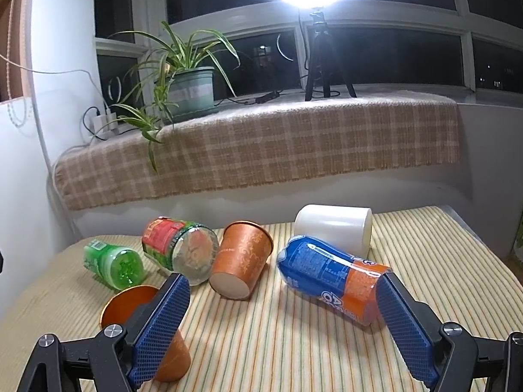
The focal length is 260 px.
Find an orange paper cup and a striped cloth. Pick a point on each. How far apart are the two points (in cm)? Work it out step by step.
Orange paper cup: at (246, 248), depth ≈ 30.8 cm
Striped cloth: at (287, 386), depth ≈ 19.3 cm
Difference in the image plane ≈ 11.8 cm
Depth difference = 30.8 - 19.3 = 11.5 cm
Total distance = √(difference in the image plane² + depth difference²) = √(11.8² + 11.5²) = 16.5 cm
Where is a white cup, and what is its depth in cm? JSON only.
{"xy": [341, 227], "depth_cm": 31.2}
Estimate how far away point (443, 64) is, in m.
1.013
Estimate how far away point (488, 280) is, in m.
0.246
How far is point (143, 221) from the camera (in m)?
0.519
